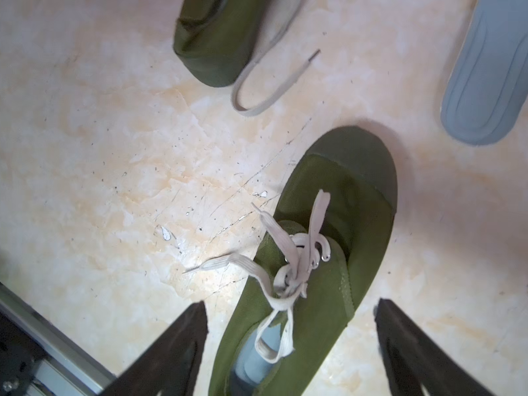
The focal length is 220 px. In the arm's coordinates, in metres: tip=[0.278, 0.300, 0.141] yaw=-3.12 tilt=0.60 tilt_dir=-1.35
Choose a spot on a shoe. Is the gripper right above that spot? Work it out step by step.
Shoe: pixel (276, 366)
Spot straight below the gripper: (299, 288)
Gap right in the picture ≈ -0.022 m
Gap up in the picture ≈ -0.068 m
Picture right, in the arm's axes = (cos(yaw), sin(yaw)) = (cos(-3.12), sin(-3.12)) = (-1.000, -0.022)
Picture up, in the arm's axes = (-sin(yaw), cos(yaw)) = (0.022, -1.000)
Move = gap right × picture right + gap up × picture up = -0.022 × (-1.000, -0.022) + (-0.068) × (0.022, -1.000) = (0.021, 0.068) m
Target = tip + move = (0.278, 0.300) + (0.021, 0.068) = (0.299, 0.368) m
Distance to move = √(0.021² + 0.068²) = 0.071 m
Lined up (within 0.02 m)? 0.071 ≥ 0.02, so no
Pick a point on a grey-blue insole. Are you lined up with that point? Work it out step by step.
Grey-blue insole: pixel (511, 29)
Spot straight below the gripper: (299, 288)
Gap right in the picture ≈ 0.195 m
Gap up in the picture ≈ 0.211 m
Picture right, in the arm's axes = (cos(yaw), sin(yaw)) = (cos(-3.12), sin(-3.12)) = (-1.000, -0.022)
Picture up, in the arm's axes = (-sin(yaw), cos(yaw)) = (0.022, -1.000)
Move = gap right × picture right + gap up × picture up = 0.195 × (-1.000, -0.022) + 0.211 × (0.022, -1.000) = (-0.190, -0.215) m
Target = tip + move = (0.278, 0.300) + (-0.190, -0.215) = (0.088, 0.085) m
Distance to move = √((-0.190)² + (-0.215)²) = 0.287 m
Lined up (within 0.02 m)? 0.287 ≥ 0.02, so no
